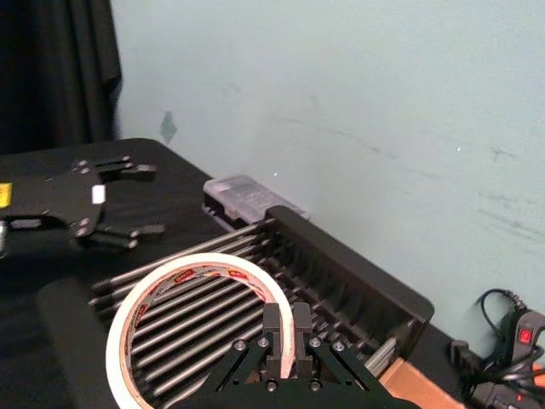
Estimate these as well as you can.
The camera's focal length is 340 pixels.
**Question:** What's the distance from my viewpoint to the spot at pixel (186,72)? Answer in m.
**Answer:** 0.659 m

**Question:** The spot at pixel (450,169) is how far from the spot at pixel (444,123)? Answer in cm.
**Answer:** 4.8 cm

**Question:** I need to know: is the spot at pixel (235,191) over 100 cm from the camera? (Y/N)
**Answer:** N

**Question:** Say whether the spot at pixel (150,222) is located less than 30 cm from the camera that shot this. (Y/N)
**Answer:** N

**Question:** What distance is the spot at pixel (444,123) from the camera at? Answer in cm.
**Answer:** 33.9 cm

